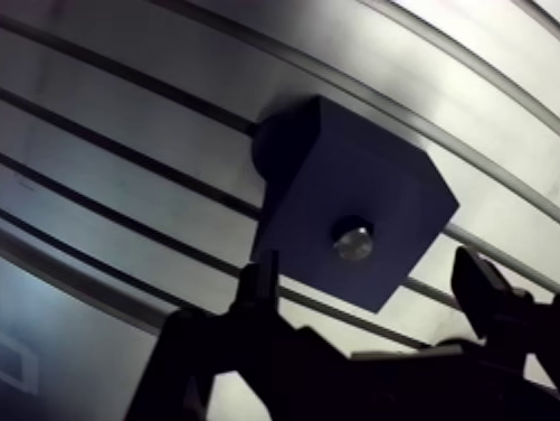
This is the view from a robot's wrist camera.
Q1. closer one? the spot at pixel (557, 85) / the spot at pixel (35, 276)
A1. The spot at pixel (557, 85), it seems.

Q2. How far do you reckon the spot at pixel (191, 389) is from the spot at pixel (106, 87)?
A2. Estimated: 207 mm.

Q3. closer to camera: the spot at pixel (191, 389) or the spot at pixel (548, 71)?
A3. Closer: the spot at pixel (191, 389)

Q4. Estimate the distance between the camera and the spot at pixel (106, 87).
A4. The spot at pixel (106, 87) sits about 244 mm away.

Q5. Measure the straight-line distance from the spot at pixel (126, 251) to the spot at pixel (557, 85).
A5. Straight line: 315 mm.

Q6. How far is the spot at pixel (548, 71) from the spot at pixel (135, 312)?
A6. Straight line: 343 mm.

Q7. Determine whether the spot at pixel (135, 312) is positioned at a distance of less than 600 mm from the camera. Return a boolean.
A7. true

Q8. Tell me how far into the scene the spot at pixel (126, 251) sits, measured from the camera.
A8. The camera is 301 mm from the spot at pixel (126, 251).

